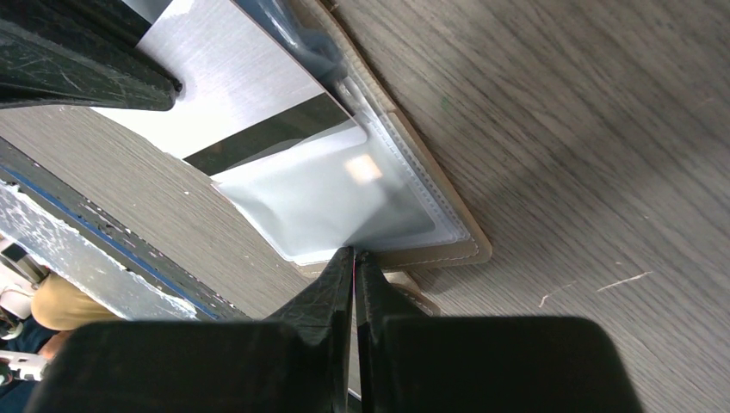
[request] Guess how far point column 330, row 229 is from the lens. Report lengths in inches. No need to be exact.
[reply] 5 in
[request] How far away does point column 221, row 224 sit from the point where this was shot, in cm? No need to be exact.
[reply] 20 cm
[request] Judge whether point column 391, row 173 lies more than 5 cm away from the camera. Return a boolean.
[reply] true
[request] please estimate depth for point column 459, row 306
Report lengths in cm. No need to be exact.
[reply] 15 cm
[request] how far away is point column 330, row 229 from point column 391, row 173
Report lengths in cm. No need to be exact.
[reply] 4 cm
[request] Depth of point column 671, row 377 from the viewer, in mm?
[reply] 122 mm
